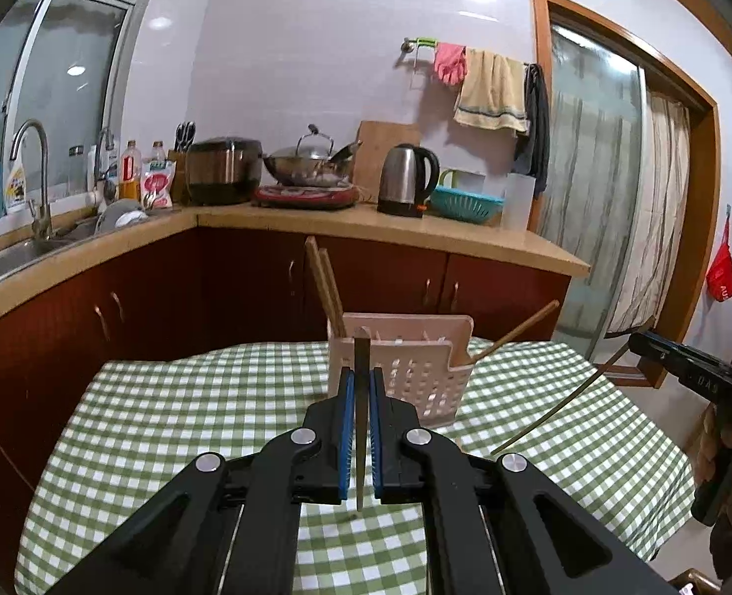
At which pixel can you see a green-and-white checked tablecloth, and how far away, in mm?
[174, 408], 355 mm

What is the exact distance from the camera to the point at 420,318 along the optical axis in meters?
0.384

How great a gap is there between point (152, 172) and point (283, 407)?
1.012 meters

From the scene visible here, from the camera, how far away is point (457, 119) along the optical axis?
3.332 feet

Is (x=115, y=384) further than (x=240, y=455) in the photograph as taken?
Yes

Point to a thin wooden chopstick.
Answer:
(361, 428)

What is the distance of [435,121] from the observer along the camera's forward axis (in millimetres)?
1091

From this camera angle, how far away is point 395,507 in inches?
10.71

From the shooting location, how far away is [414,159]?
85.4 centimetres

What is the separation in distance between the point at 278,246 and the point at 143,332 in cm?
42.9

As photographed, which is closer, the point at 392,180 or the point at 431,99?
the point at 392,180

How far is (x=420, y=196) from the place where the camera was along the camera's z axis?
0.886 meters

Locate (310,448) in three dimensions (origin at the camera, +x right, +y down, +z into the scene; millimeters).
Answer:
(-14, 39, 71)

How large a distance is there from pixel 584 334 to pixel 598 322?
0.123m

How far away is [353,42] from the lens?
0.990 meters

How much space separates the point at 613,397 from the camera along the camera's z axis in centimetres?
44.7

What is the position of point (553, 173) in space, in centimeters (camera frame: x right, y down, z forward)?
(98.2, -65.2, 128.9)

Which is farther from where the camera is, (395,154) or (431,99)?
(431,99)

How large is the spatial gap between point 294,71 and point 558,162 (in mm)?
1380
